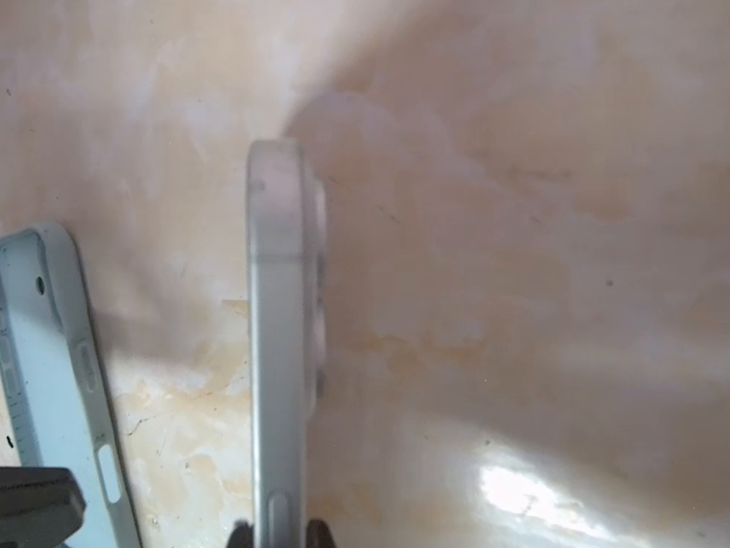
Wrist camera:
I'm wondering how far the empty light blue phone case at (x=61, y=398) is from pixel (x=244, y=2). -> Estimated: 17.4 centimeters.
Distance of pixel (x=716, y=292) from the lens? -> Close to 9.5 centimeters.
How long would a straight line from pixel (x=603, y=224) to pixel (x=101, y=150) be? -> It comes to 15.6 centimeters.
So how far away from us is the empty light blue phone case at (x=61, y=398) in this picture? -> Around 20.1 centimeters.
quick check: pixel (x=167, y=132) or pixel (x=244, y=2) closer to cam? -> Pixel (x=244, y=2), by the look of it.
